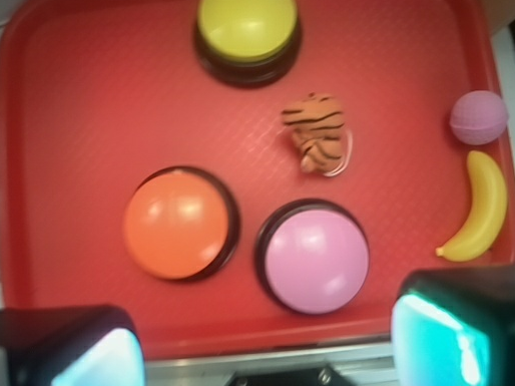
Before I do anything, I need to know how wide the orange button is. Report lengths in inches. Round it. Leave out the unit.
3

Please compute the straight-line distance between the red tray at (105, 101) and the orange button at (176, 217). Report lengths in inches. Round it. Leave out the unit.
5

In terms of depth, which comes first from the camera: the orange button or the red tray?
orange button

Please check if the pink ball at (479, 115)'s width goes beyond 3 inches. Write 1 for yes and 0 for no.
0

